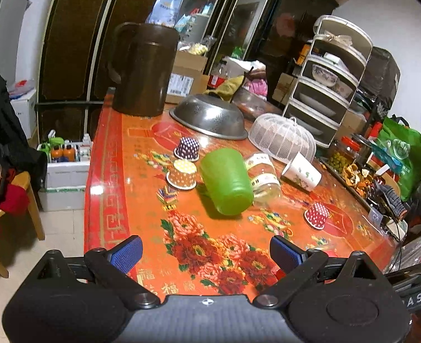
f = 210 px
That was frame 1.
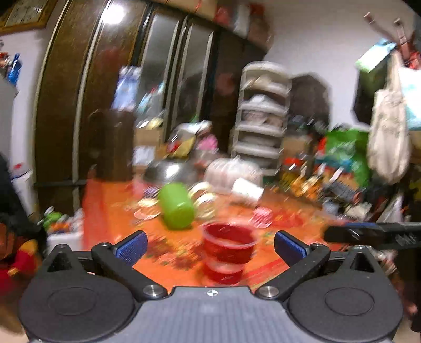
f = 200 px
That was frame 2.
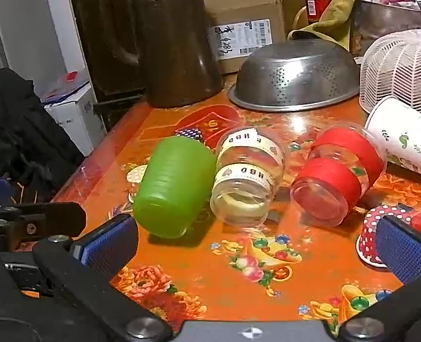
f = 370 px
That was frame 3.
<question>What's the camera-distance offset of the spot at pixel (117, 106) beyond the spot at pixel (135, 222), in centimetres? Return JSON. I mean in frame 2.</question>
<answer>{"result_cm": 65.1}</answer>
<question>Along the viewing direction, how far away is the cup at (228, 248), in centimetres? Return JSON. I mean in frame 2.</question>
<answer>{"result_cm": 20.5}</answer>
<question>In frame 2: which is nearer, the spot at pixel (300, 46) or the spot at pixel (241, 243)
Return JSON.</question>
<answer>{"result": "spot at pixel (241, 243)"}</answer>
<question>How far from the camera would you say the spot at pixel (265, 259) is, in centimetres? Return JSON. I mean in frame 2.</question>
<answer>{"result_cm": 31.4}</answer>
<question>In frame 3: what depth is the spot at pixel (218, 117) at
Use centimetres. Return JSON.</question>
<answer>{"result_cm": 60.0}</answer>
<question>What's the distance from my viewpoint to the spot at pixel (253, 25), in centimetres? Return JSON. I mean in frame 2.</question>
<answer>{"result_cm": 144.7}</answer>
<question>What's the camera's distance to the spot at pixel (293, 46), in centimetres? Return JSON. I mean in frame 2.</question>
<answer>{"result_cm": 140.4}</answer>
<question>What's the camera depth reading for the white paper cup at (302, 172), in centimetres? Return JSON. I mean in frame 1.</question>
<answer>{"result_cm": 43.3}</answer>
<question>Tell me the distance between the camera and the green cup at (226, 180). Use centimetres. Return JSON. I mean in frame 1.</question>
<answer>{"result_cm": 27.5}</answer>
